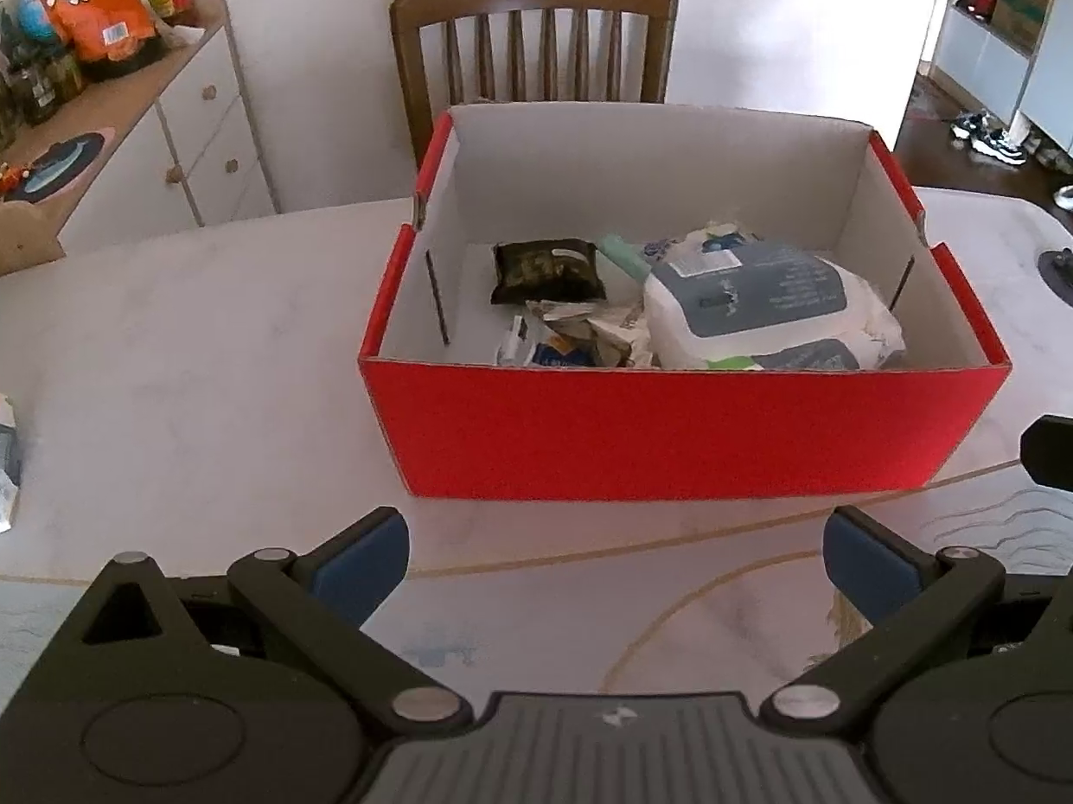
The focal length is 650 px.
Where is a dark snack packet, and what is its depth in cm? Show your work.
Location: (546, 271)
Opposite edges: (496, 274), (597, 269)
Apparent size = √((597 - 496)² + (274 - 269)²) = 101 px
Real size ≈ 6.2 cm
Depth = focal length × real size / apparent size = 650 × 6.2 / 101 = 39.9 cm
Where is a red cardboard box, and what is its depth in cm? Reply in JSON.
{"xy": [685, 427], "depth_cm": 26.5}
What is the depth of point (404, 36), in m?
0.873
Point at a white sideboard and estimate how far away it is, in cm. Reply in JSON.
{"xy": [105, 163], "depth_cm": 51.2}
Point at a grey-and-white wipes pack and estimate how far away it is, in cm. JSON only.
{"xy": [763, 306], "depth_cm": 28.7}
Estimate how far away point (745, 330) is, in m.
0.280
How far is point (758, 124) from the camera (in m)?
0.382
